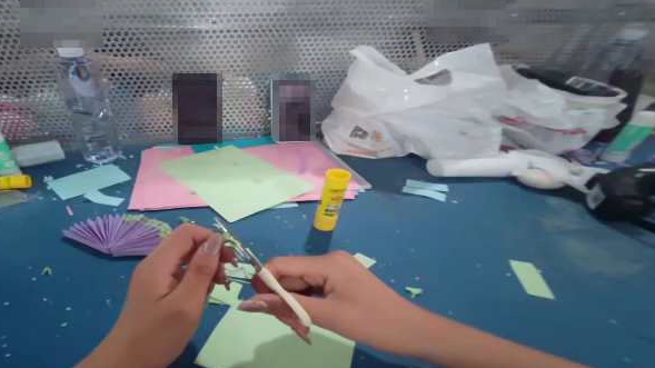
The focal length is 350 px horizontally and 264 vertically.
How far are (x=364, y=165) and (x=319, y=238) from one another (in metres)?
0.239

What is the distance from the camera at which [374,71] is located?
0.519 metres

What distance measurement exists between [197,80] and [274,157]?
0.221m

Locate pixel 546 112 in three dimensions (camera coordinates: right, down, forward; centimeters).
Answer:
(31.8, -14.6, 65.2)

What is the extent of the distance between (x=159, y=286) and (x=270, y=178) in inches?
13.12

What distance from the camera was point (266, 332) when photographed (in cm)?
29.1

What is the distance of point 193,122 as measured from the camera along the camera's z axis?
1.950 feet

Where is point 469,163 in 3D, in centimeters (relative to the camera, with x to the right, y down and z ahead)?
(19.8, -4.0, 59.7)

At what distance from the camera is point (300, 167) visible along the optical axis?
0.558 m

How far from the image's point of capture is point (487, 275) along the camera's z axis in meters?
0.412

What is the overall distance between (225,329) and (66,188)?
34.4 cm

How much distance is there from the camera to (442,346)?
234 millimetres

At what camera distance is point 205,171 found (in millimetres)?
506

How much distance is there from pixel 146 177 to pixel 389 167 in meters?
0.384

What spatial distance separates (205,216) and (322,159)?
258mm

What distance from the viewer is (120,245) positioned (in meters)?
0.327

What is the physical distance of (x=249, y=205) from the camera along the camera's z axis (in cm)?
44.7

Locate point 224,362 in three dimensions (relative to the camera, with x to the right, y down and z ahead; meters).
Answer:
(-0.076, 0.178, 0.256)

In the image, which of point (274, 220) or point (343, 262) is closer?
point (343, 262)
